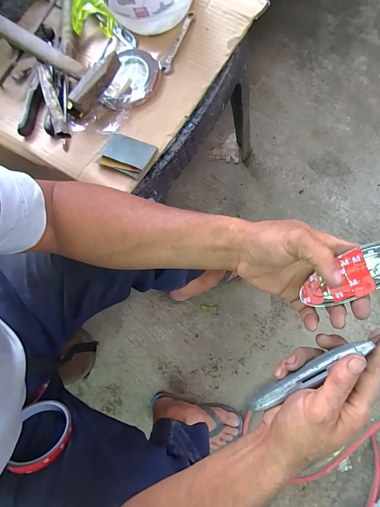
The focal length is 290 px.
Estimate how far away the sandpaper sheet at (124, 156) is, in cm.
42.0
